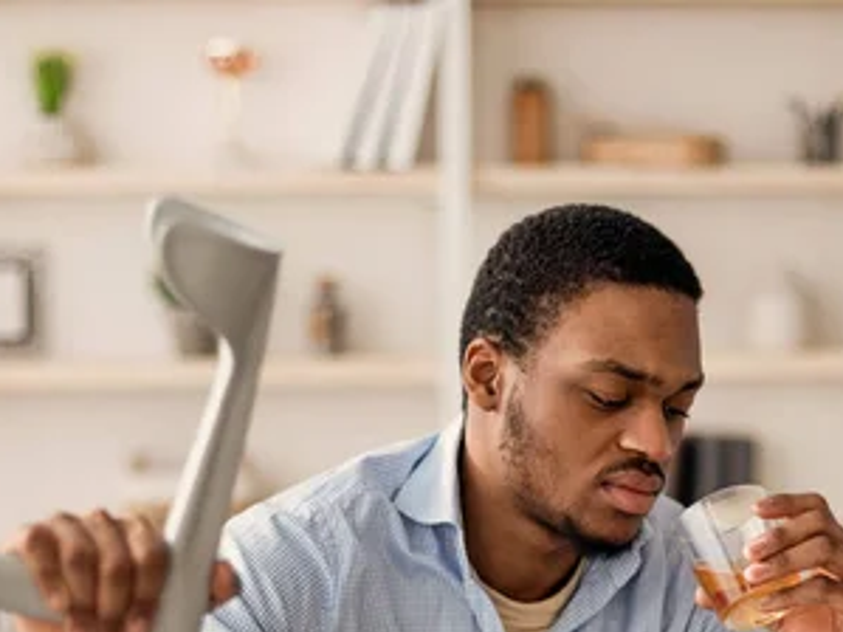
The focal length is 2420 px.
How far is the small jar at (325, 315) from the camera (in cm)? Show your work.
Endpoints: (328, 276), (327, 355)
Actual span: about 16.3 cm
Span in the image = sqrt((328 - 327)^2 + (355 - 276)^2) = 79 px
Distance = focal length * actual span / span in the image = 2420 * 16.3 / 79 = 499.3 cm
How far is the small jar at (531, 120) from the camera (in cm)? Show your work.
Endpoints: (531, 76), (531, 165)
Actual span: about 18.2 cm
Span in the image = 165 - 76 = 89 px
Distance = focal length * actual span / span in the image = 2420 * 18.2 / 89 = 494.9 cm
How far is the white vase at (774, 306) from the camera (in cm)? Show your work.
Endpoints: (787, 271), (787, 352)
Actual span: about 17.1 cm
Span in the image = 352 - 271 = 81 px
Distance = focal length * actual span / span in the image = 2420 * 17.1 / 81 = 510.9 cm
